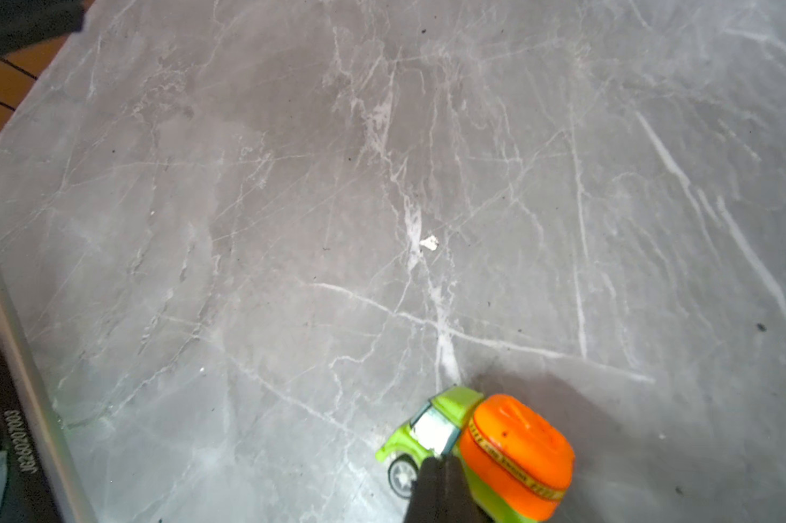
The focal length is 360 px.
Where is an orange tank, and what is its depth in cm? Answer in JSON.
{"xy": [514, 450], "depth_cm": 9.4}
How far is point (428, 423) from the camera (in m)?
0.106
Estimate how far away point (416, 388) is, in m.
0.138
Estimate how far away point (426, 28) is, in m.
0.180
